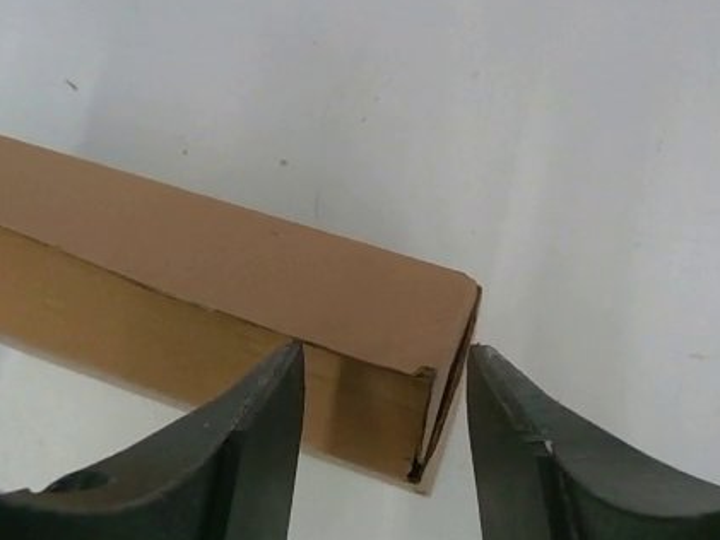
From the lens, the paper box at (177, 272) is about 20 centimetres away.
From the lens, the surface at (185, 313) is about 19 centimetres away.
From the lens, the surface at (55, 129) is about 45 centimetres away.
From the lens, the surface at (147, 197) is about 21 centimetres away.
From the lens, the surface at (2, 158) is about 22 centimetres away.
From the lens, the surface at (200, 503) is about 7 centimetres away.
